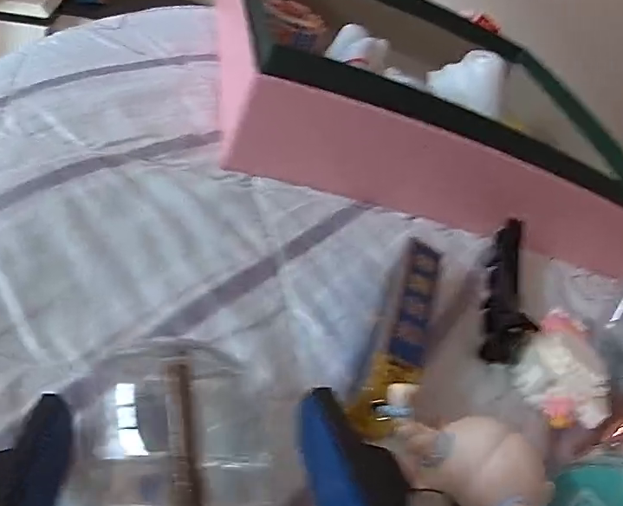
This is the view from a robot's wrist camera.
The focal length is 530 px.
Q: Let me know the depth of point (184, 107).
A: Roughly 23.9 centimetres
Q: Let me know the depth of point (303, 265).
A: Roughly 19.3 centimetres
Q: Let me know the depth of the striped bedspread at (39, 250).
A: Roughly 14.6 centimetres
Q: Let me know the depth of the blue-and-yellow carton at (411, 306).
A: Roughly 17.6 centimetres
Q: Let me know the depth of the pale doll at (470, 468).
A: Roughly 12.4 centimetres
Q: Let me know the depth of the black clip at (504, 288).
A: Roughly 21.7 centimetres
